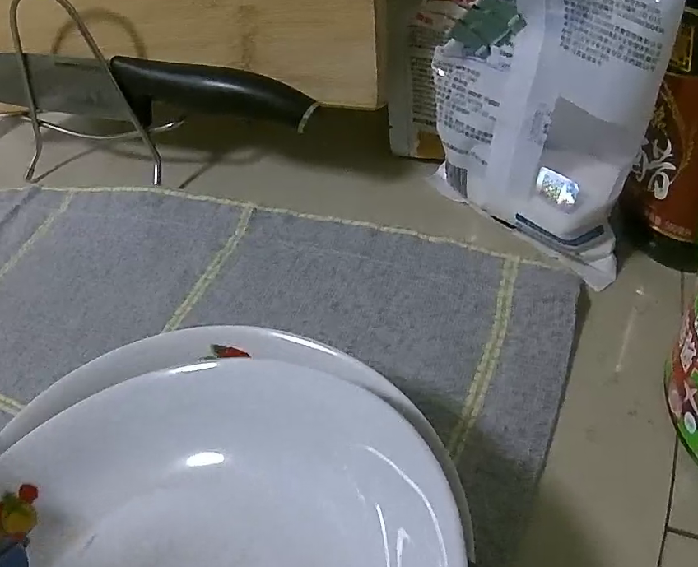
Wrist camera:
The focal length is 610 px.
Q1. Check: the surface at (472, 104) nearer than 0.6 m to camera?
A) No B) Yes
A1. B

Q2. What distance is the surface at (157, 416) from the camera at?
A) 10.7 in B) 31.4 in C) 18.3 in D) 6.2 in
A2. D

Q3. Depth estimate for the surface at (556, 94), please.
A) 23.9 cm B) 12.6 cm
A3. A

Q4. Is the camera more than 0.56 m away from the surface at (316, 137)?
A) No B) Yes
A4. A

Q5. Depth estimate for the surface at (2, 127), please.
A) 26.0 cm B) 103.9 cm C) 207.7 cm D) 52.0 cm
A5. D

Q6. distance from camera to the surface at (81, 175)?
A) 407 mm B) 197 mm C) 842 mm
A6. A

